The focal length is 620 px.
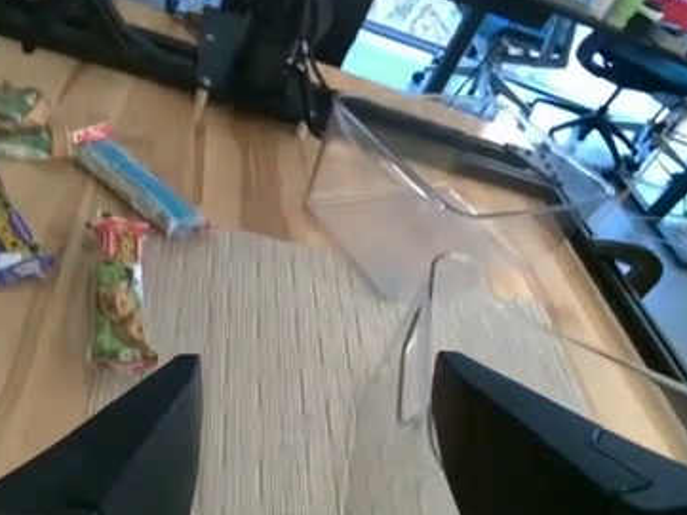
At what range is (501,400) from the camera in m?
0.086

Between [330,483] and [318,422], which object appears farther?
[318,422]

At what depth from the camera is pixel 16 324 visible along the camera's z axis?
326 mm

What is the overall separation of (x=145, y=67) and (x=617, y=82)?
10.737 ft

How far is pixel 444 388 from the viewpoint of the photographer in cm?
10.1

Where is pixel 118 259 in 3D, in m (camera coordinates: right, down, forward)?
(-0.142, 0.001, 0.375)

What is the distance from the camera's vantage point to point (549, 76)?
370.8cm

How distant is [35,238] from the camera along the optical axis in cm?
37.9

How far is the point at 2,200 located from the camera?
36.9cm

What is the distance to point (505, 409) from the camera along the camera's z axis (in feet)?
0.270

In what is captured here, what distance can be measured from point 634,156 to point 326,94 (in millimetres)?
3511

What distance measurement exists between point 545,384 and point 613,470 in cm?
45.2

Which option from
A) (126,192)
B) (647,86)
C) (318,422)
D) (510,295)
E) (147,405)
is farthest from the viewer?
(647,86)

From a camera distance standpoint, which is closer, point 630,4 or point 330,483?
point 330,483

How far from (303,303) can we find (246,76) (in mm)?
278

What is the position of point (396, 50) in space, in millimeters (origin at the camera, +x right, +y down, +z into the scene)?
(282, -1148, 3504)

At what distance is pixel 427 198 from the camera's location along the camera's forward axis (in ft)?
1.427

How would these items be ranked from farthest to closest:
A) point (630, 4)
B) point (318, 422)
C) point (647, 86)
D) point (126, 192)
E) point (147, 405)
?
1. point (647, 86)
2. point (630, 4)
3. point (126, 192)
4. point (318, 422)
5. point (147, 405)

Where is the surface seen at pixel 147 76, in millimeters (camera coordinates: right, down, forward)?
(-193, -178, 591)

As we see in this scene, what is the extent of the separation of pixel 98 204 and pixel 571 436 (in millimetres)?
413

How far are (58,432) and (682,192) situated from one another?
140.95 inches

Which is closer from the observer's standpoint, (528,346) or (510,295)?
(528,346)

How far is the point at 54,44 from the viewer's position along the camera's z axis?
0.555 meters
